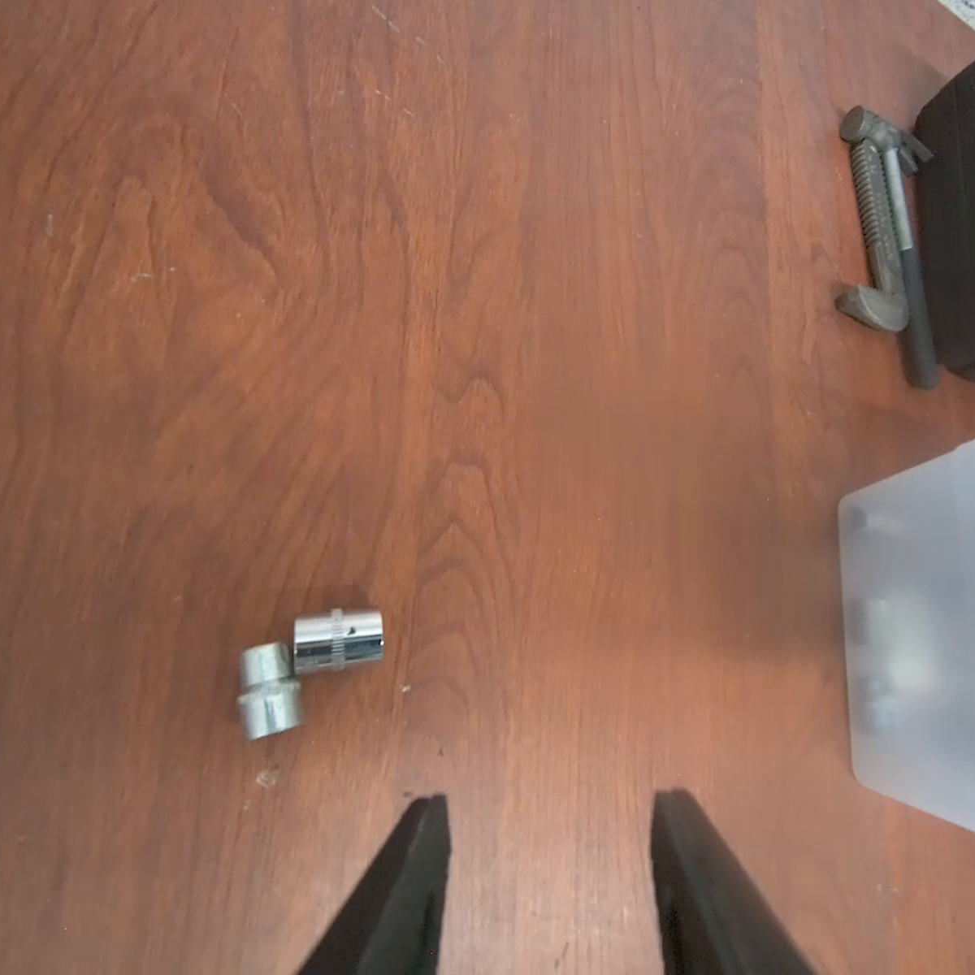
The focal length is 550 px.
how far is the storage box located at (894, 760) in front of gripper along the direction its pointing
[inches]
Roughly 3.9 inches
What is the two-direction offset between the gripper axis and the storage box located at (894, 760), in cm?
Right 14.5 centimeters / down 11.1 centimeters
